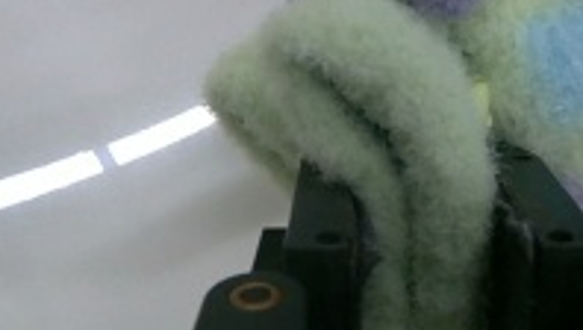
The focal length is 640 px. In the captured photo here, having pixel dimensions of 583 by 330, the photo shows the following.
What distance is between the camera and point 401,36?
80mm

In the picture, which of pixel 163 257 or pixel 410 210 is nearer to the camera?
pixel 410 210

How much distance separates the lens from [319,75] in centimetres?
8.5

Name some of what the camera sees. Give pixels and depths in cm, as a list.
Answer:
- sock (434, 72): 8.0 cm

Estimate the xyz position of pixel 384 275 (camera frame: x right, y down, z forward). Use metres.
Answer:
(0.013, 0.015, 0.089)

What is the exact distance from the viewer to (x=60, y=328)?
5.99 inches

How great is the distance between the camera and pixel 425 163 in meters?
0.082

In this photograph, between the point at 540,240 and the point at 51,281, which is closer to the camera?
the point at 540,240

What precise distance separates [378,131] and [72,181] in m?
0.100

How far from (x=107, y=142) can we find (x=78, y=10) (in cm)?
3.7

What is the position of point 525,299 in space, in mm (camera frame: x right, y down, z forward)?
(28, 16, 73)

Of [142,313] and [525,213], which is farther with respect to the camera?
[142,313]

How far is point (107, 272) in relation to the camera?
0.519ft

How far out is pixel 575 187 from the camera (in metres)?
0.093

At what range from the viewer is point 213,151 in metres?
0.173

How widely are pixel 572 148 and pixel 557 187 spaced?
11 mm

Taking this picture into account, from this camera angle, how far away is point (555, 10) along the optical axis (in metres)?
0.084

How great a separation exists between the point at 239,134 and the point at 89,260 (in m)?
0.074
